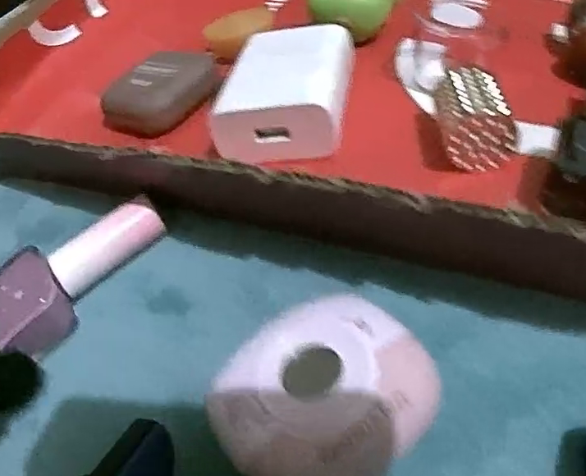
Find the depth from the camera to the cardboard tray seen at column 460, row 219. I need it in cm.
The distance from the camera to the cardboard tray seen at column 460, row 219 is 10.3 cm.
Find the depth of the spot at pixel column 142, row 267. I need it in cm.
The distance from the camera to the spot at pixel column 142, row 267 is 16.6 cm.
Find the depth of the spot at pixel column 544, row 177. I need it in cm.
The distance from the camera to the spot at pixel column 544, row 177 is 14.3 cm.
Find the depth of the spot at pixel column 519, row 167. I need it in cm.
The distance from the camera to the spot at pixel column 519, row 167 is 16.0 cm.
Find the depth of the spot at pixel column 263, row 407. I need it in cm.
The distance from the camera to the spot at pixel column 263, row 407 is 10.2 cm.
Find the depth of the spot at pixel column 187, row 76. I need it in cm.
The distance from the camera to the spot at pixel column 187, row 76 is 21.2 cm.
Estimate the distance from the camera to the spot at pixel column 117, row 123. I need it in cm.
Relative to the camera, the spot at pixel column 117, row 123 sits at a depth of 22.0 cm.
